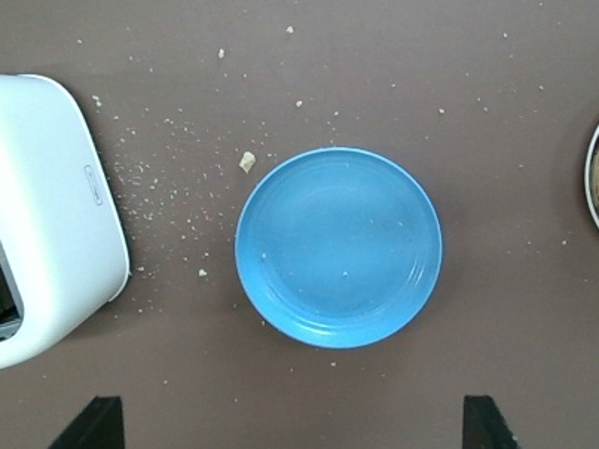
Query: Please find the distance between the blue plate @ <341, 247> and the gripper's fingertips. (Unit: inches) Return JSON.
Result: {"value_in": 15.9}
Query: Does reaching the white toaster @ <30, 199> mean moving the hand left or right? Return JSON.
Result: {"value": "left"}
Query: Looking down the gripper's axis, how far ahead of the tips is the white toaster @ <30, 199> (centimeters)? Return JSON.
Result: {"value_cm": 25.7}
